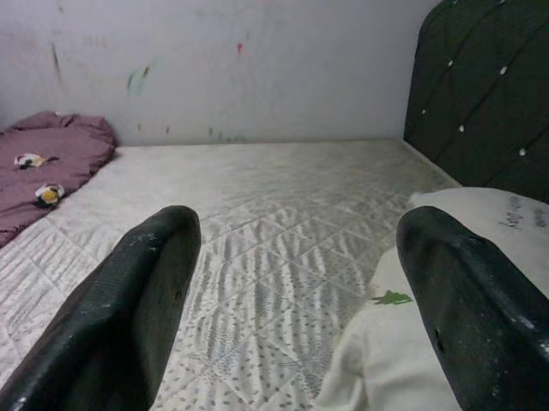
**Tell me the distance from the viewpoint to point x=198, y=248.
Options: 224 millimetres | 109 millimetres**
109 millimetres

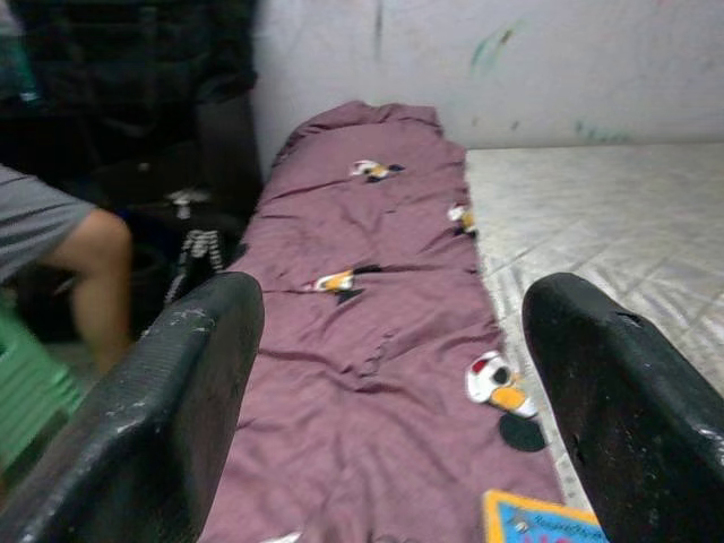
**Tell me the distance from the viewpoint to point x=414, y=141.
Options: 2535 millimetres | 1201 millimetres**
1201 millimetres

